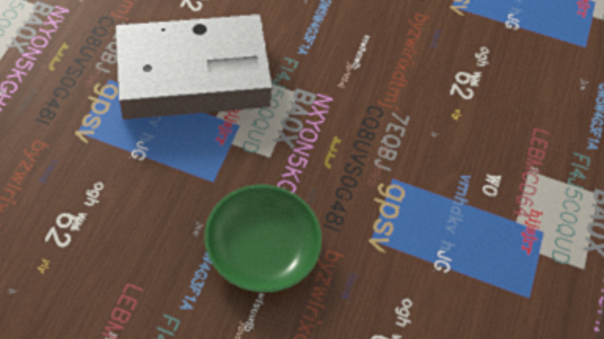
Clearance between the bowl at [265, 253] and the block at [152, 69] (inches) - 4 inches
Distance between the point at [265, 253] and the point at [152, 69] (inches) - 9 inches
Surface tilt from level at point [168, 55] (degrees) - 0°
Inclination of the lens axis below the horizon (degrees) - 60°
